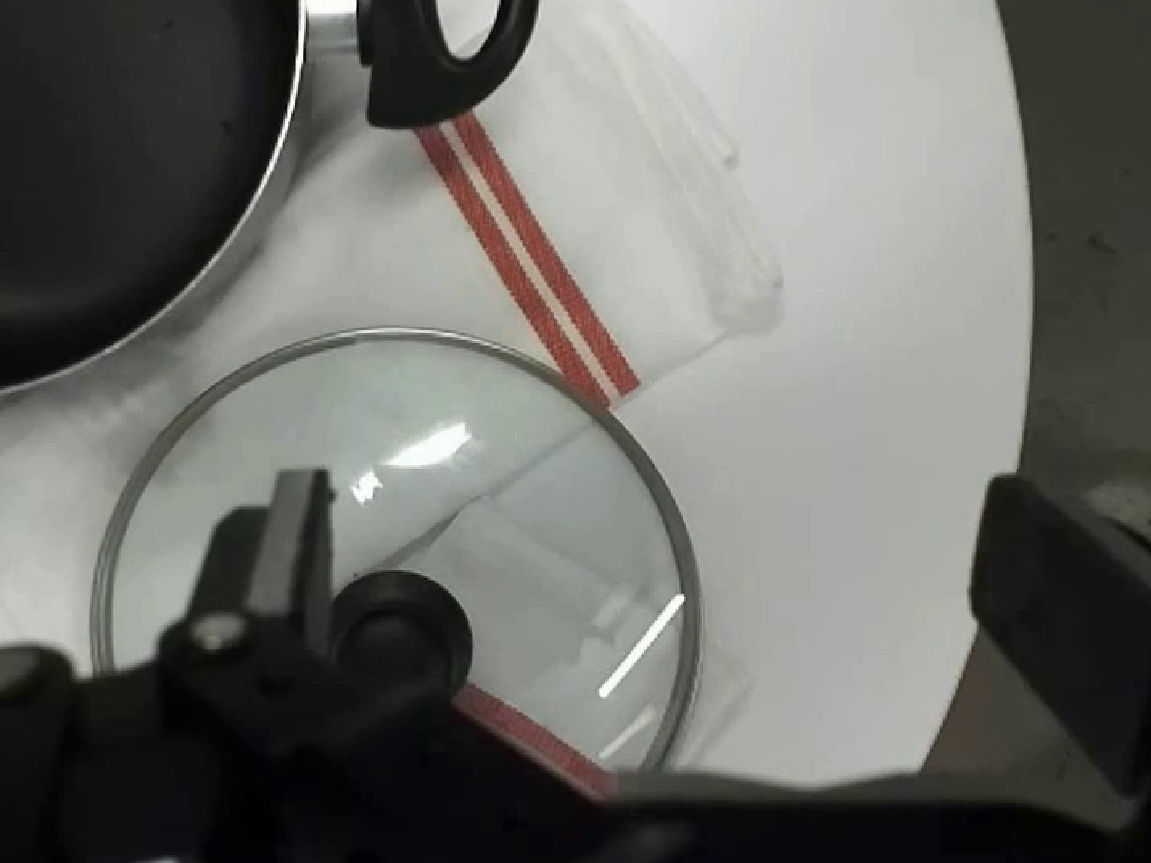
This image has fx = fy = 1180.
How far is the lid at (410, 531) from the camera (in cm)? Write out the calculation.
Real size ≈ 24.1 cm
Endpoints: (137, 470), (697, 597)
Apparent size = √((697 − 137)² + (597 − 470)²) = 574 px
Distance = focal length × real size / apparent size = 1180 × 24.1 / 574 = 49.5 cm
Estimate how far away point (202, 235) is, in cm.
47.0
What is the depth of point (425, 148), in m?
0.484
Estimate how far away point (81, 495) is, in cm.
49.6
